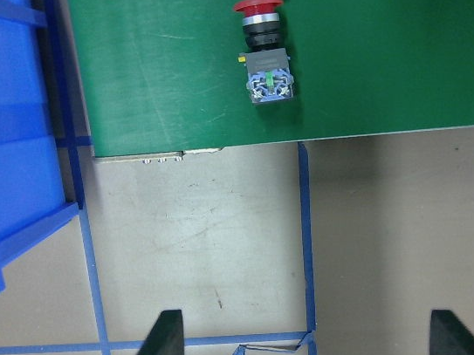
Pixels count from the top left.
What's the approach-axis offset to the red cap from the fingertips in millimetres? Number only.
177
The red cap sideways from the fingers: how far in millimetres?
left by 32
